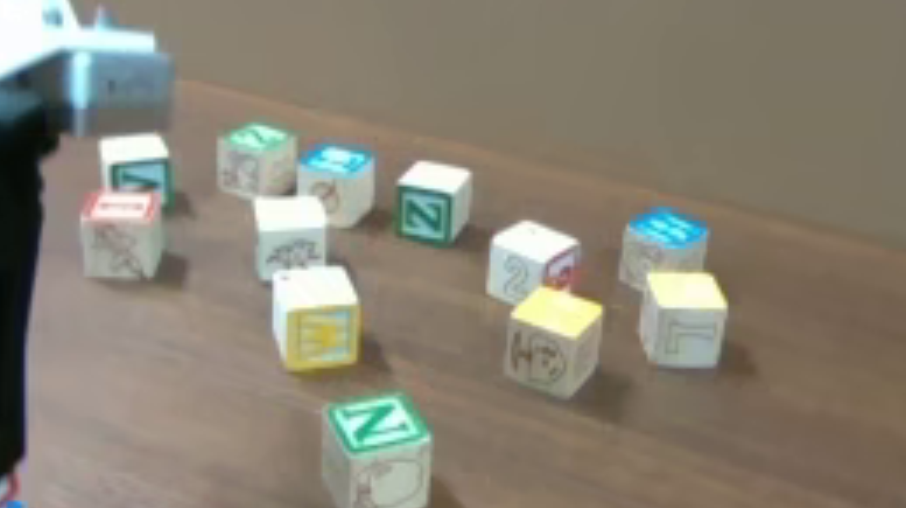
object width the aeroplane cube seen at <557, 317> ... 1.4 inches
